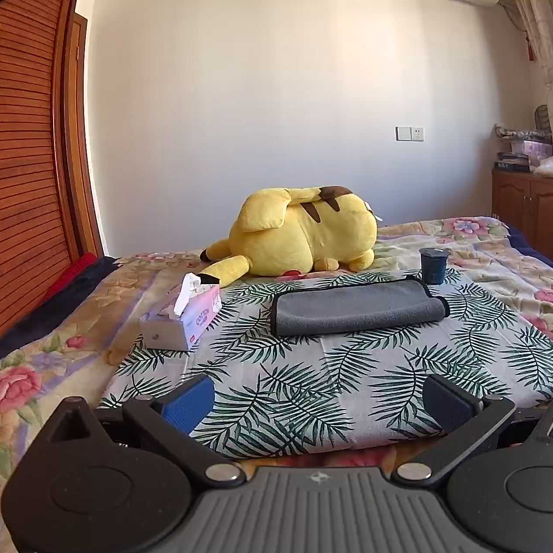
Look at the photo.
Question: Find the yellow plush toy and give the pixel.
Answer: [305, 233]

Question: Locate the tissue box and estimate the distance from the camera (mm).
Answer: [183, 316], 432mm

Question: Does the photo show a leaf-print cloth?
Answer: yes

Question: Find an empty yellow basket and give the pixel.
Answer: not visible

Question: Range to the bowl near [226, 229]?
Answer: can't see any bowl

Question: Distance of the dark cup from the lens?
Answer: about 605mm

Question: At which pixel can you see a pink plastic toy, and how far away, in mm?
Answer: not in frame

